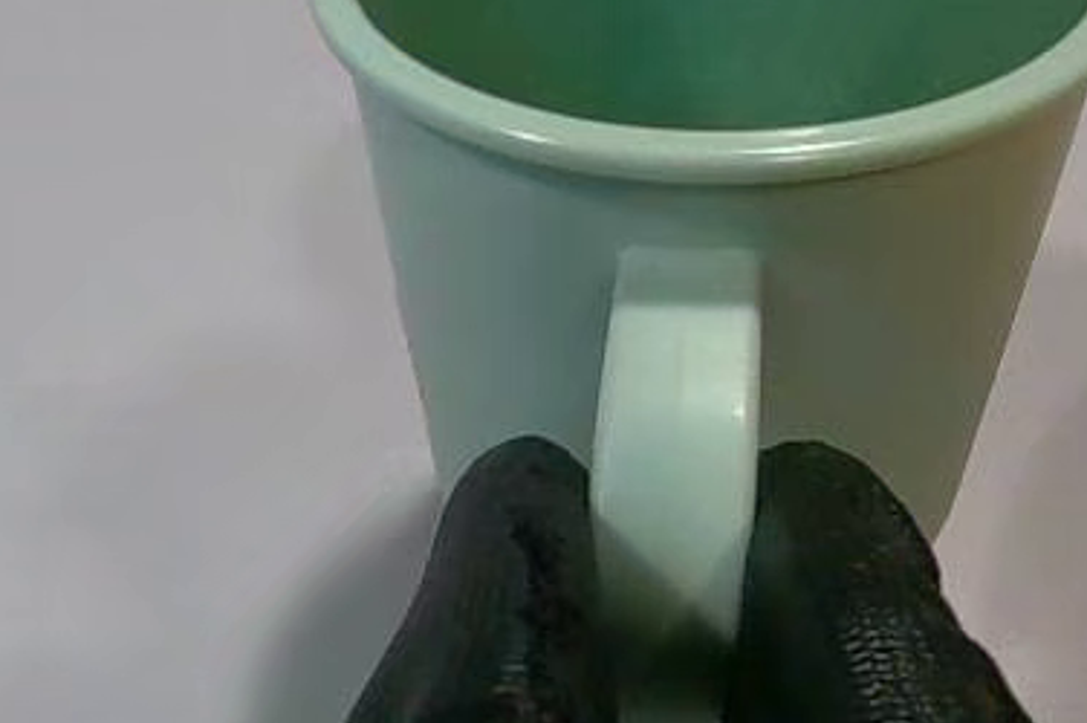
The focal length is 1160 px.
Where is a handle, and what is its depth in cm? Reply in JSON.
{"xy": [680, 368], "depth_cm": 8.7}
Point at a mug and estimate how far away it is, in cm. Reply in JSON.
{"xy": [727, 67], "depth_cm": 17.6}
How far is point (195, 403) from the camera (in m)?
0.207
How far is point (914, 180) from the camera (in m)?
0.095
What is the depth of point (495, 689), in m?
0.063
